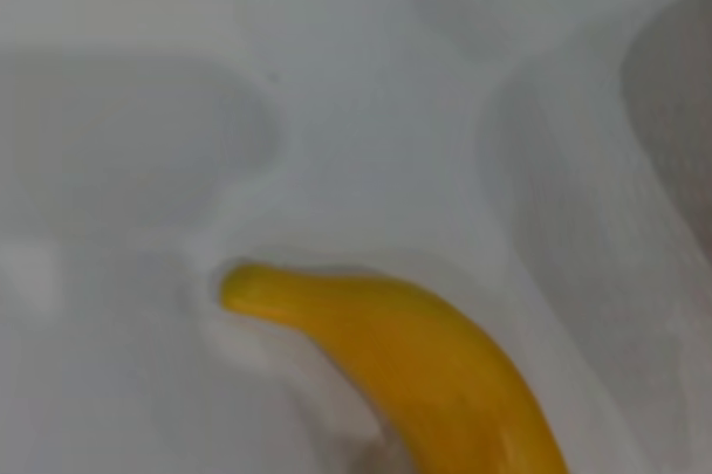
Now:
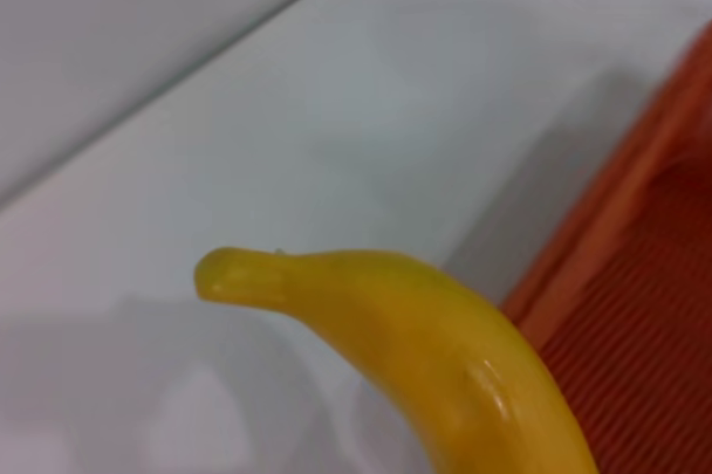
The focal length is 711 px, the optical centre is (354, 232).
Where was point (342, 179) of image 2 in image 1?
out of view
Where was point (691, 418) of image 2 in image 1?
out of view
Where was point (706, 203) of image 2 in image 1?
out of view
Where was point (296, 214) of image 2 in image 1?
out of view
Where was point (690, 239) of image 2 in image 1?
out of view
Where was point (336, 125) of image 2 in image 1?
out of view
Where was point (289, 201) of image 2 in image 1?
out of view
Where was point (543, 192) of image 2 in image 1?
out of view
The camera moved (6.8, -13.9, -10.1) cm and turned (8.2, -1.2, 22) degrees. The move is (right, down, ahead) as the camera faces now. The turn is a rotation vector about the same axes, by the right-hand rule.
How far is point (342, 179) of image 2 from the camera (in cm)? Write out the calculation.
Match in image 1: out of view, so can't triangulate
Depth by eye ≈ 42.5 cm
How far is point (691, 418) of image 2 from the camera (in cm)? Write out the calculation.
Match in image 1: out of view, so can't triangulate
Depth by eye ≈ 37.1 cm
